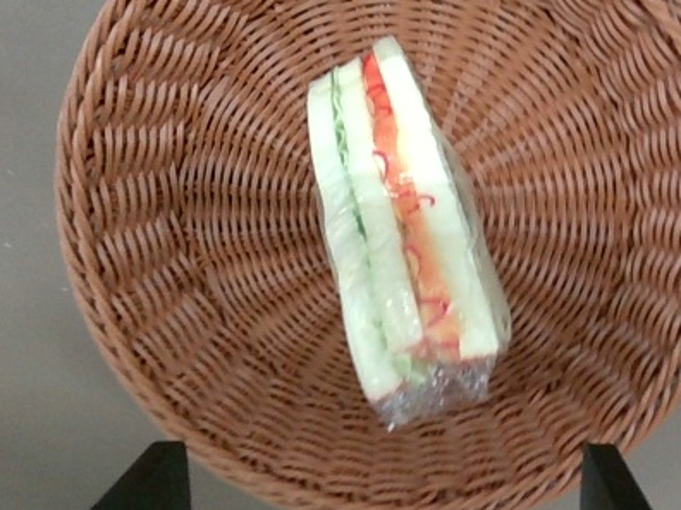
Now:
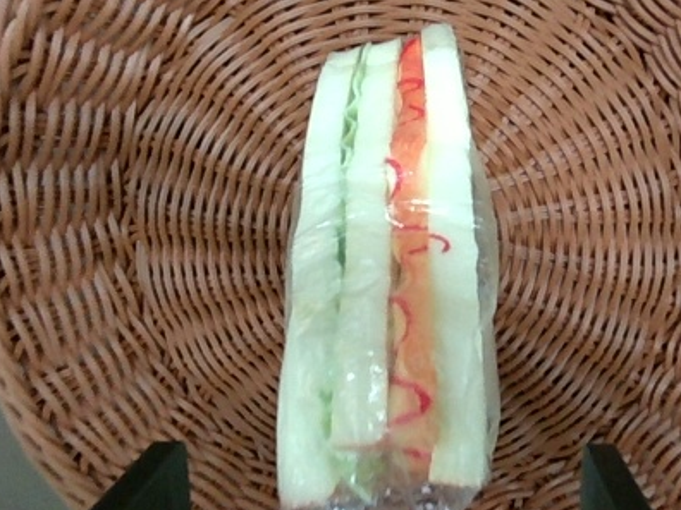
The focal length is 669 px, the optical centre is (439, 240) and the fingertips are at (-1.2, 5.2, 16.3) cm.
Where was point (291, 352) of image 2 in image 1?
[346, 302]
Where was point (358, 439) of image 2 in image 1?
[406, 343]
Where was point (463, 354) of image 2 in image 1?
[461, 269]
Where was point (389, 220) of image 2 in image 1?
[387, 194]
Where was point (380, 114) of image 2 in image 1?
[360, 118]
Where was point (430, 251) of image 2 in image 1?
[422, 207]
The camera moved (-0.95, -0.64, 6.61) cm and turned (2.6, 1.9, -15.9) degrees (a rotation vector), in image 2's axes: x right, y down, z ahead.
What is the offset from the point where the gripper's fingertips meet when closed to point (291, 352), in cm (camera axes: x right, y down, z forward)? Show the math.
Match in image 1: (346, 302)
Lens distortion: small
With the camera's turn undone = (346, 302) rotated by (-2.6, -1.9, 15.9) degrees = (305, 302)
Parallax in y = 302 - 352 = -50 px
Pixels from centre = 302 - 240 = 62 px
Depth = (focal length * move down - pixels from centre * move ahead) / parallax = (669 * (-0.64) - 62 * 6.61) / (-50) = (-428.16 - 409.82) / (-50) = -837.98 / (-50) = 16.8 cm
Right of the camera = (x - centre x) * depth / focal length = (291 - 439) * 16.8 / 669 = -3.7 cm
Down from the camera = (y - centre y) * depth / focal length = (352 - 240) * 16.8 / 669 = 2.8 cm
Offset = (right, down, depth) - fingertips = (-3.7, 2.8, 16.8) - (-1.2, 5.2, 16.3) = (-2.5, -2.4, 0.5) cm
If I closed now, would that point be between the fingertips? no
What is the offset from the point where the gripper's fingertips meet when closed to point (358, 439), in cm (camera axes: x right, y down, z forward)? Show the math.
Match in image 1: (406, 343)
Lens distortion: small
With the camera's turn undone = (406, 343) rotated by (-2.6, -1.9, 15.9) degrees = (352, 358)
Parallax in y = 358 - 439 = -81 px
Pixels from centre = 358 - 240 = 118 px
Depth = (focal length * move down - pixels from centre * move ahead) / parallax = (669 * (-0.64) - 118 * 6.61) / (-81) = (-428.16 - 779.98) / (-81) = -1208.14 / (-81) = 14.9 cm
Right of the camera = (x - centre x) * depth / focal length = (358 - 439) * 14.9 / 669 = -1.8 cm
Down from the camera = (y - centre y) * depth / focal length = (439 - 240) * 14.9 / 669 = 4.4 cm
Offset = (right, down, depth) - fingertips = (-1.8, 4.4, 14.9) - (-1.2, 5.2, 16.3) = (-0.6, -0.8, -1.4) cm
If I closed now, would that point be between the fingertips? maybe
